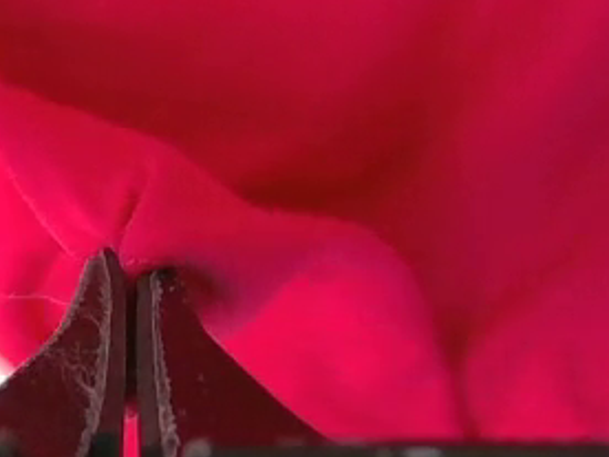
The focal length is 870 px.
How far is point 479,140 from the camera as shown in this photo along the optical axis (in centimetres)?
22.7

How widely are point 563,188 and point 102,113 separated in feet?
0.410

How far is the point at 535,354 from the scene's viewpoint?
24.9 centimetres

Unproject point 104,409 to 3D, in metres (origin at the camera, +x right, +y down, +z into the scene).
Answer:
(-0.020, 0.018, 0.086)

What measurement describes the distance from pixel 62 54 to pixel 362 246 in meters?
0.101

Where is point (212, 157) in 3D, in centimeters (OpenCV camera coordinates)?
(-2.6, -2.0, 24.3)

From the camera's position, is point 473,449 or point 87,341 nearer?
point 473,449

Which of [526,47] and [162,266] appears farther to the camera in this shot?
[526,47]

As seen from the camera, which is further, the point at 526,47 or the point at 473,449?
the point at 526,47

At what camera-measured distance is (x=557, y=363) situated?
249 millimetres

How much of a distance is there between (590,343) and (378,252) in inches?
2.34

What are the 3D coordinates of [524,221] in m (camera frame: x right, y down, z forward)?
(0.056, -0.002, 0.238)

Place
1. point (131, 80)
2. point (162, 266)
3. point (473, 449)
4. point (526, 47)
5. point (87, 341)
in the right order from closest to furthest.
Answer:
point (473, 449) → point (87, 341) → point (162, 266) → point (526, 47) → point (131, 80)

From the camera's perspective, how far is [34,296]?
0.259 metres

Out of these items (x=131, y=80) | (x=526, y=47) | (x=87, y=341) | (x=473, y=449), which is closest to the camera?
(x=473, y=449)

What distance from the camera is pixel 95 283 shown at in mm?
131

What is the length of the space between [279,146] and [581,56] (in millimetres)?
78

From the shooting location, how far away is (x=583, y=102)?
0.220 metres

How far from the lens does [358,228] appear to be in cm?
24.1

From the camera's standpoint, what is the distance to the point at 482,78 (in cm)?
22.2

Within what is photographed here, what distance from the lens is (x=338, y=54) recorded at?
228 mm

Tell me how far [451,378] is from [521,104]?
0.080m

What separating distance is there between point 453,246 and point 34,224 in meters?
0.122
